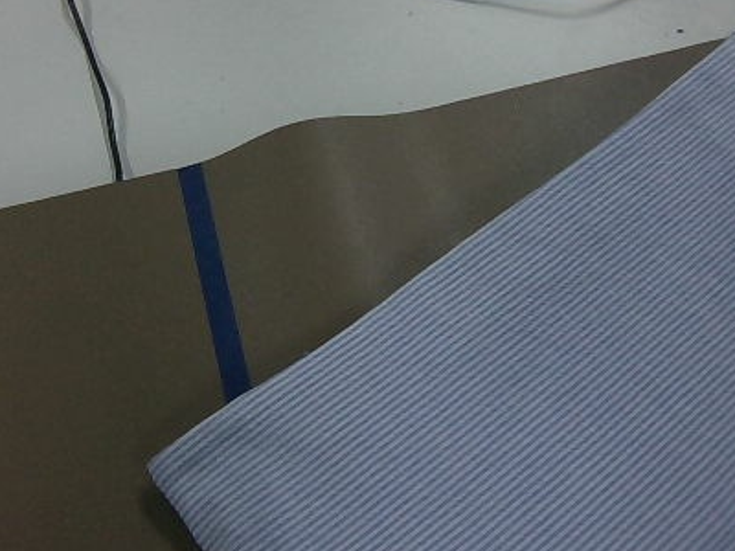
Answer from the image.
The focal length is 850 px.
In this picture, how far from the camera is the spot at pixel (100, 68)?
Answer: approx. 51.8 centimetres
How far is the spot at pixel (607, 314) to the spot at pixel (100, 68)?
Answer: approx. 35.0 centimetres
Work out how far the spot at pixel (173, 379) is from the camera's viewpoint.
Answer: approx. 31.5 centimetres
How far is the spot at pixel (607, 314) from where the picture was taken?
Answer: approx. 32.3 centimetres
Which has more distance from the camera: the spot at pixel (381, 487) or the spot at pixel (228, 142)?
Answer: the spot at pixel (228, 142)
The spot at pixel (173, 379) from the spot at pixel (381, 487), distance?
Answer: approx. 8.6 centimetres
